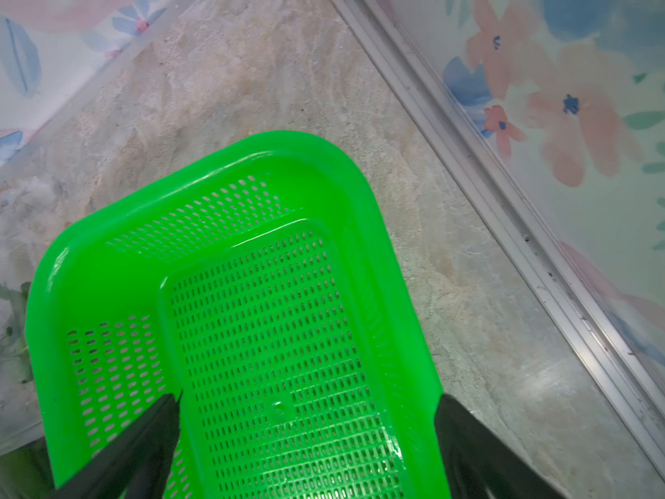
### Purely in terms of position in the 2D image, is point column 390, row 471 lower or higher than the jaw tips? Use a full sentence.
In the 2D image, point column 390, row 471 appears lower than the jaw tips.

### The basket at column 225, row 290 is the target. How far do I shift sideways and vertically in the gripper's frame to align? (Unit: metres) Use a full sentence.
To center the basket at column 225, row 290 on the tool axis, the gripper moves 0.090 meters left and 0.070 meters down.

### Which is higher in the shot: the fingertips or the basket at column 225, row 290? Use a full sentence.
The basket at column 225, row 290 is higher in the shot.

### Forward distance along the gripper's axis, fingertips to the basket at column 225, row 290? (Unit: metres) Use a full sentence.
The forward distance from the fingertips along the tool axis to the basket at column 225, row 290 is 0.169 meters.

